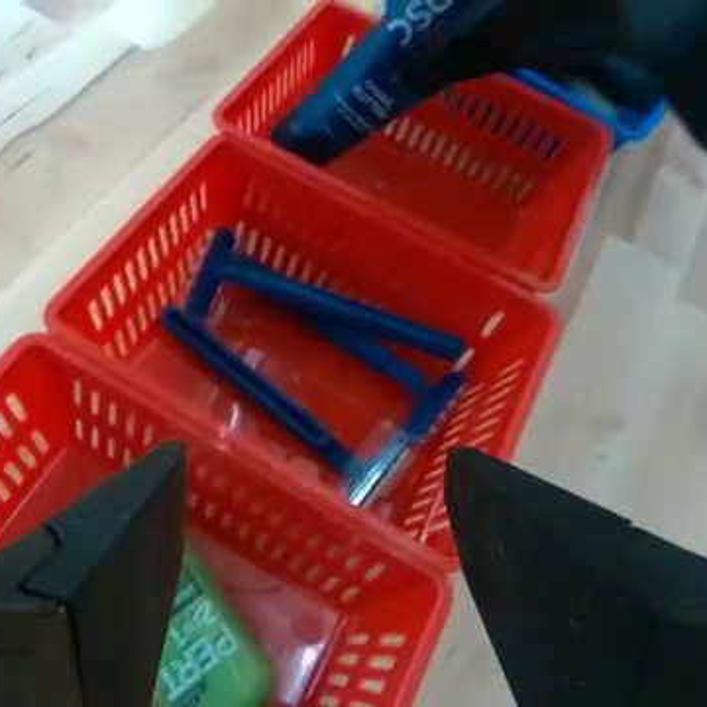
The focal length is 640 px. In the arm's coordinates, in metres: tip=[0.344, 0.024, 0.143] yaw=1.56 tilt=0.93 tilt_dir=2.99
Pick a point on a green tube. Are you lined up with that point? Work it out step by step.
Green tube: pixel (218, 658)
Spot straight below the gripper: (230, 603)
Error right in the picture ≈ -0.003 m
Error up in the picture ≈ -0.016 m
Picture right, in the arm's axes = (cos(yaw), sin(yaw)) = (cos(1.56), sin(1.56)) = (0.011, 1.000)
Picture up, in the arm's axes = (-sin(yaw), cos(yaw)) = (-1.000, 0.011)
Move = error right × picture right + error up × picture up = -0.003 × (0.011, 1.000) + (-0.016) × (-1.000, 0.011) = (0.016, -0.003) m
New position = tip + move = (0.344, 0.024) + (0.016, -0.003) = (0.360, 0.021) m
Distance to move = √(0.016² + (-0.003)²) = 0.016 m
Lined up (within 0.02 m)? 0.016 < 0.02, so yes
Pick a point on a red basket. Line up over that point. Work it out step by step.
Red basket: pixel (454, 185)
Spot straight below the gripper: (230, 603)
Error right in the picture ≈ 0.114 m
Error up in the picture ≈ 0.214 m
Picture right, in the arm's axes = (cos(yaw), sin(yaw)) = (cos(1.56), sin(1.56)) = (0.011, 1.000)
Picture up, in the arm's axes = (-sin(yaw), cos(yaw)) = (-1.000, 0.011)
Move = error right × picture right + error up × picture up = 0.114 × (0.011, 1.000) + 0.214 × (-1.000, 0.011) = (-0.213, 0.116) m
New position = tip + move = (0.344, 0.024) + (-0.213, 0.116) = (0.131, 0.140) m
Distance to move = √((-0.213)² + 0.116²) = 0.243 m
Lined up before moving (within 0.02 m)? 0.243 ≥ 0.02, so no
